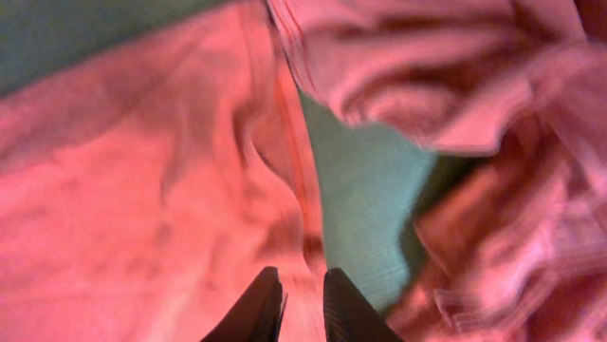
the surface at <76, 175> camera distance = 19.3 cm
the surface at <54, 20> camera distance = 17.4 cm
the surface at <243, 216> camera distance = 19.4 cm
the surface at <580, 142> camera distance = 13.4 cm
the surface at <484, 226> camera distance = 16.5 cm
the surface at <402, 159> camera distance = 18.3 cm
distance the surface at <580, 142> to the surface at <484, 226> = 5.8 cm
